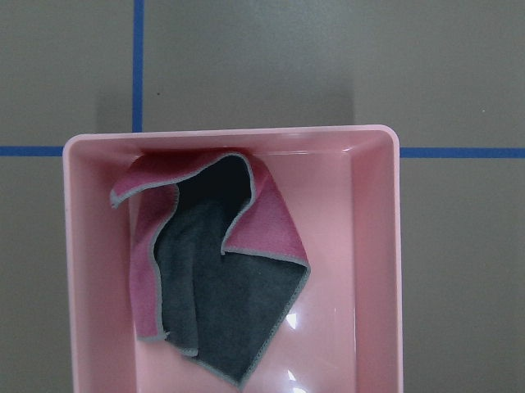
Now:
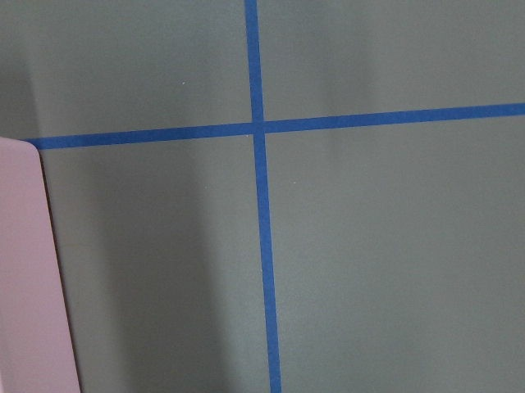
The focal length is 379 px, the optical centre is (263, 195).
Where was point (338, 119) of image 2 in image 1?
out of view
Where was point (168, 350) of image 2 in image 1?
[440, 342]
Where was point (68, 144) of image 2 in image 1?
hidden
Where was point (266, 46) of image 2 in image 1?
out of view
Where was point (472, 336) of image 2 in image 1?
out of view
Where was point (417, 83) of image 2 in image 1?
out of view
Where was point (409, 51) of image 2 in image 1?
out of view
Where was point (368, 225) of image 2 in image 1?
out of view
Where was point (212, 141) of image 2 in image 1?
[500, 161]
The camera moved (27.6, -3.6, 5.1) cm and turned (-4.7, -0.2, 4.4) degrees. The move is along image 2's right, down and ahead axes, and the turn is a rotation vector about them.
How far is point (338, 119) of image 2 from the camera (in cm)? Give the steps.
Same point in image 1: out of view, so can't triangulate
Estimated depth ≈ 31.7 cm
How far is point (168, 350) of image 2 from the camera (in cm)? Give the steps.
Same point in image 1: (440, 342)
Lens distortion: small
Corrected for the turn = (440, 342) rotated by (4.7, 0.2, -4.4) degrees = (446, 294)
Parallax in x = 446 − 168 = 278 px
Pixels from centre = 446 − 263 = 183 px
Depth = (focal length × move right − pixels from centre × move ahead) / parallax = (379 × 27.6 − 183 × 5.1) / 278 = (10460.4 − 933.3) / 278 = 9527.1 / 278 = 34.3 cm
